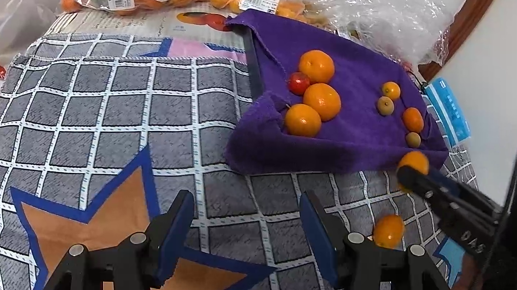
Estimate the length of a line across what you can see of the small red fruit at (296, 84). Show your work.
True size ≈ 2.4 cm
Edges: (291, 92), (304, 74)
Size in the image = √((304 - 291)² + (92 - 74)²) = 22 px
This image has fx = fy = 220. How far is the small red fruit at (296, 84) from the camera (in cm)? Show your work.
Distance = focal length · true size / size in the image = 220 · 2.4 / 22 = 24.0 cm
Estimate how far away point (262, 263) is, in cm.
13.4
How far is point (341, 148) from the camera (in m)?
0.17
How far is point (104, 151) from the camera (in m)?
0.15
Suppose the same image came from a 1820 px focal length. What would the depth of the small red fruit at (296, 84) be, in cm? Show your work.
Distance = focal length · true size / size in the image = 1820 · 2.4 / 22 = 198.5 cm
